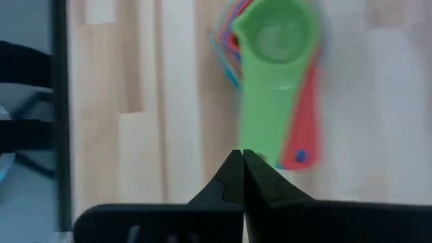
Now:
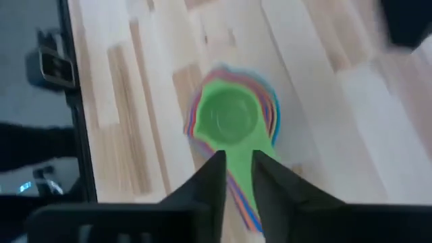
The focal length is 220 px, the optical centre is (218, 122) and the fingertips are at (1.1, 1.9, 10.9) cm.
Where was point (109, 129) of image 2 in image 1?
[100, 27]
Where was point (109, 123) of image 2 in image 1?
[100, 21]
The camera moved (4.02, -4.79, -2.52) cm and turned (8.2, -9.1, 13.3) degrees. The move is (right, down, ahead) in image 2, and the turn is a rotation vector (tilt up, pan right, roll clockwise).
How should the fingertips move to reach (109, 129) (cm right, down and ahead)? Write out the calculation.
Same point in image 1: (100, 27)
Lens distortion: small
Without the rotation = (100, 27) rotated by (-8.2, 9.1, -13.3) degrees = (132, 90)
Disparity in y = 90 - 129 = -39 px
Pixels from centre = 90 - 122 = -32 px
Depth = (focal length × move down - pixels from centre × move ahead) / disparity = (220 × (-4.79) - (-32) × (-2.52)) / (-39) = (-1053.8 - 80.64) / (-39) = -1134.44 / (-39) = 29.1 cm
Right of the camera = (x - centre x) × depth / focal length = (109 - 218) × 29.1 / 220 = -14.4 cm
Down from the camera = (y - centre y) × depth / focal length = (129 - 122) × 29.1 / 220 = 0.9 cm
From the fingertips = (right, down, depth) - fingertips = (-14.4, 0.9, 29.1) - (1.1, 1.9, 10.9) = (-15.5, -1.0, 18.2) cm
Would closing now pinch that exact spot? no
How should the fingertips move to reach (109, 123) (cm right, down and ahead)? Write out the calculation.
Same point in image 1: (100, 21)
Lens distortion: small
Without the rotation = (100, 21) rotated by (-8.2, 9.1, -13.3) degrees = (132, 85)
Disparity in y = 85 - 123 = -38 px
Pixels from centre = 85 - 122 = -37 px
Depth = (focal length × move down - pixels from centre × move ahead) / disparity = (220 × (-4.79) - (-37) × (-2.52)) / (-38) = (-1053.8 - 93.24) / (-38) = -1147.04 / (-38) = 30.2 cm
Right of the camera = (x - centre x) × depth / focal length = (109 - 218) × 30.2 / 220 = -15.0 cm
Down from the camera = (y - centre y) × depth / focal length = (123 - 122) × 30.2 / 220 = 0.1 cm
From the fingertips = (right, down, depth) - fingertips = (-15.0, 0.1, 30.2) - (1.1, 1.9, 10.9) = (-16.1, -1.8, 19.3) cm
Would closing now pinch that exact spot? no
